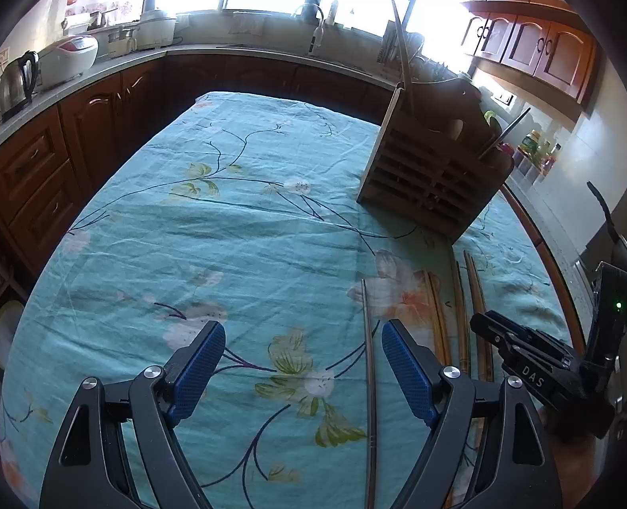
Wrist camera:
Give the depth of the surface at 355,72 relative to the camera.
~90.6cm
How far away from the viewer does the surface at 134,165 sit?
~21.8cm
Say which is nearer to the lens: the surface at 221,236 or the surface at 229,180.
the surface at 221,236
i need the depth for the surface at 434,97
~21.0cm
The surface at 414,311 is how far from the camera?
~19.6cm
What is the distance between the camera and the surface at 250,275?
~17.6cm
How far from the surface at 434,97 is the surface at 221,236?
~26.8cm
